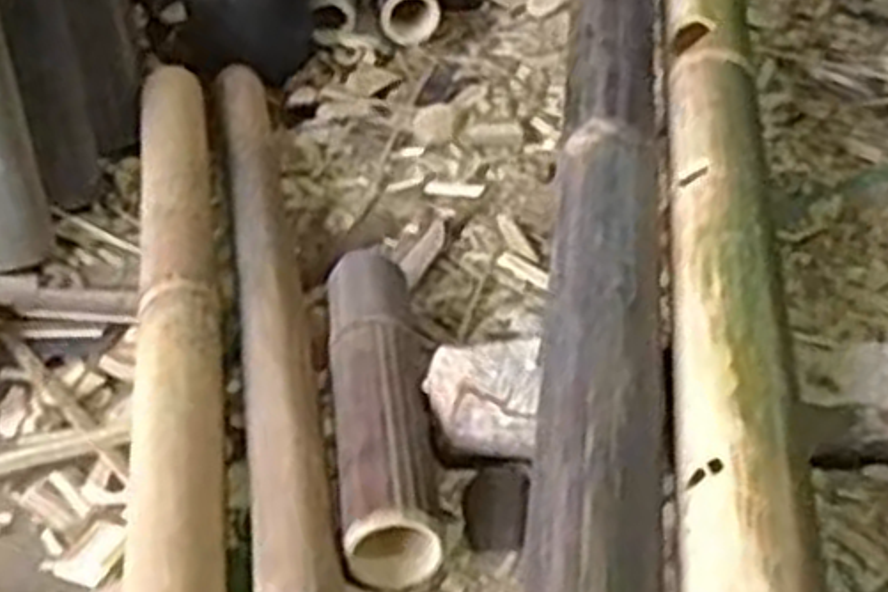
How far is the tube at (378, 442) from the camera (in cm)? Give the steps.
Edge pixels: (370, 248), (395, 591)
True size ≈ 21.7 cm
Size in pixels = √((395 - 370)² + (591 - 248)²) = 344 px
Focal length ≈ 1260 px
Depth = focal length × true size / size in pixels = 1260 × 21.7 / 344 = 79.5 cm
